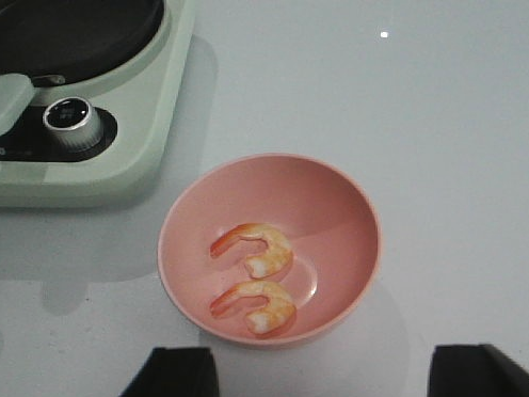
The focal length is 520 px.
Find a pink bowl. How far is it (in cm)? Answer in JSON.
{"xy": [294, 192], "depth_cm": 36.7}
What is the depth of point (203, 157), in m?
0.431
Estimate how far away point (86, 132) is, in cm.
34.9
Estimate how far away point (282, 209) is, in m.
0.374
